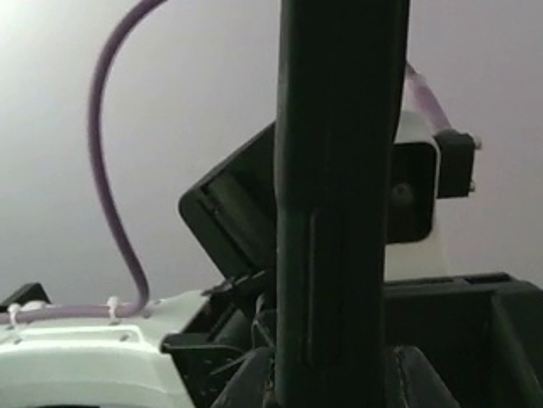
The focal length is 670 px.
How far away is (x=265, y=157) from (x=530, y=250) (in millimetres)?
591

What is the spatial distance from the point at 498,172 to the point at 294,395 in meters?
0.757

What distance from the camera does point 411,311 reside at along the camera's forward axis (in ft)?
0.750

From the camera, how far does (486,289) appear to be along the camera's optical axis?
230 millimetres

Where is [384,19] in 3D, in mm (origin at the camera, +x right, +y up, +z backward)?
(11, 18, -62)

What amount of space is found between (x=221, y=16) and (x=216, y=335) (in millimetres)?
487

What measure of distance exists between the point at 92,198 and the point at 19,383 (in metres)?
0.384

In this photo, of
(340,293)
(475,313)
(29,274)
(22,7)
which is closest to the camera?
(340,293)

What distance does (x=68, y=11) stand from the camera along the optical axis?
77.1 centimetres

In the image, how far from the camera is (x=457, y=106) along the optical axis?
0.763m

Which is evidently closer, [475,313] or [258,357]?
[258,357]

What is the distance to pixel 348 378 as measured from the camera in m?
0.070

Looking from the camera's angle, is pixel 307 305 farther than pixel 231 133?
No

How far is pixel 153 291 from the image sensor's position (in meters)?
0.843

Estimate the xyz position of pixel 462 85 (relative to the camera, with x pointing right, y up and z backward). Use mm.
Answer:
(225, 138, -757)

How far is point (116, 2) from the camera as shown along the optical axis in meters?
0.765

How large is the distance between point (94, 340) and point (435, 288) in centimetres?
25.1

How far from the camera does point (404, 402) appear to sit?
7.4 centimetres

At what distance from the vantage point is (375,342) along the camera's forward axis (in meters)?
0.070

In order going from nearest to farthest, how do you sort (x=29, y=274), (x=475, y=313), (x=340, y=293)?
(x=340, y=293) → (x=475, y=313) → (x=29, y=274)

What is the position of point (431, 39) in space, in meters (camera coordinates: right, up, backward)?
(0.187, 0.190, -0.748)

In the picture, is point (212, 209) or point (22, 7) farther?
point (22, 7)

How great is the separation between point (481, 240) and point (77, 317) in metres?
0.514
